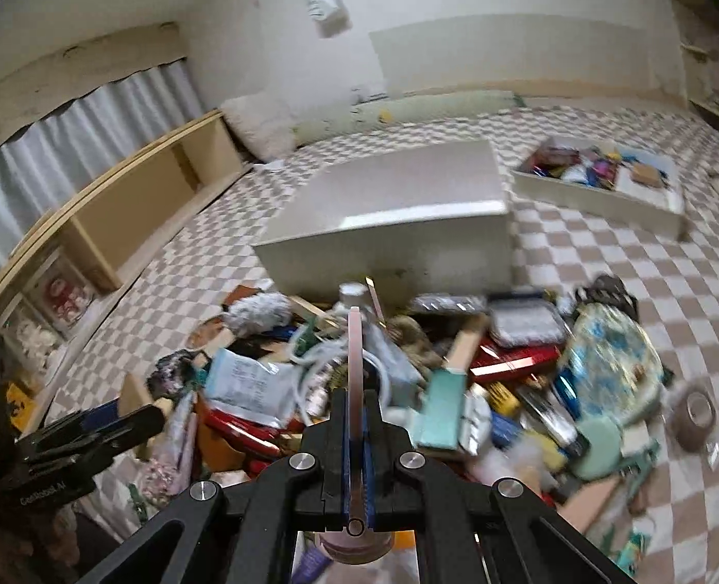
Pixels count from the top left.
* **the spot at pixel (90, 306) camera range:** 0.646 m.
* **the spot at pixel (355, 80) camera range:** 1.109 m.
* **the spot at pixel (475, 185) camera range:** 0.495 m.
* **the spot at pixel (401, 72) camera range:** 1.046 m.
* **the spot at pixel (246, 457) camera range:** 0.254 m.
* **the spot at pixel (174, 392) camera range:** 0.358 m.
